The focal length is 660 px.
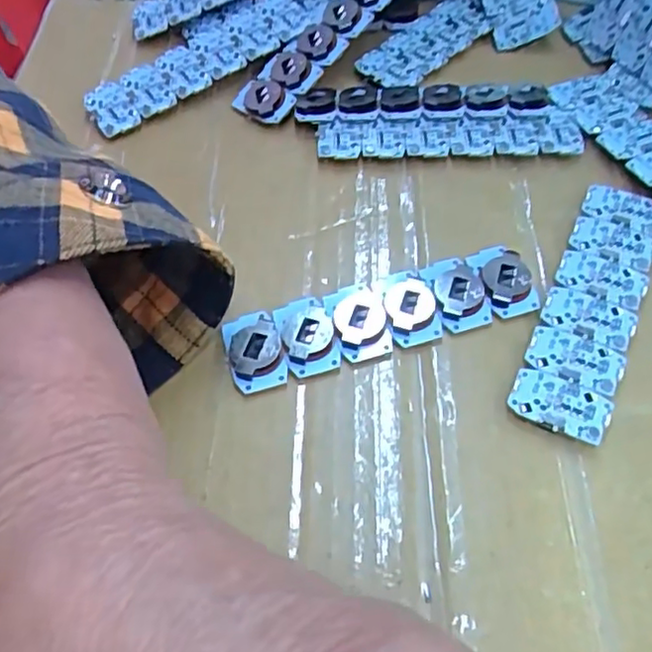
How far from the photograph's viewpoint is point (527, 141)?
0.890ft

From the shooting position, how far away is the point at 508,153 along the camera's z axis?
0.268 meters

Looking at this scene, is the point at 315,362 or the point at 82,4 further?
the point at 82,4

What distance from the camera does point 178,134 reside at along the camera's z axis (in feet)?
0.951

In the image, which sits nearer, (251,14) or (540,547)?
(540,547)

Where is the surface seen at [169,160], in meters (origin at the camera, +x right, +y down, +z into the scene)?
(-0.067, -0.071, 0.281)

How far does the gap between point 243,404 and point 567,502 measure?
0.102 m

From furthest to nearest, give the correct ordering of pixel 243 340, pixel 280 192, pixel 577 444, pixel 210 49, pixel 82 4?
pixel 82 4
pixel 210 49
pixel 280 192
pixel 243 340
pixel 577 444

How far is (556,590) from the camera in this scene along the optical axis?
178 mm

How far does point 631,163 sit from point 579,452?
0.409 feet

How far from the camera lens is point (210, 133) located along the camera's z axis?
11.33 inches

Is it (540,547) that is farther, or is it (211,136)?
(211,136)

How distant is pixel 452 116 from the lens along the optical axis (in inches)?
11.00

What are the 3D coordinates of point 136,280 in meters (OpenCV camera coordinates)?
(-0.067, -0.016, 0.234)

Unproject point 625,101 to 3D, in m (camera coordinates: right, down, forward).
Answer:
(0.128, -0.096, 0.281)

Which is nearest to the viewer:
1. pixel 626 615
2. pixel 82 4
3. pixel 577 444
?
pixel 626 615

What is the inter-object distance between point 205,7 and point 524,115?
0.163 metres

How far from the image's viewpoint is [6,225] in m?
0.159

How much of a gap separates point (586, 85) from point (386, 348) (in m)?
0.161

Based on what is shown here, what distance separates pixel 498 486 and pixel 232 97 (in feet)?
0.669

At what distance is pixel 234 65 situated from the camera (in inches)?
11.91

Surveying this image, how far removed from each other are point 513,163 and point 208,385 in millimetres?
154

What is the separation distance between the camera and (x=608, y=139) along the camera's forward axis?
0.871 ft
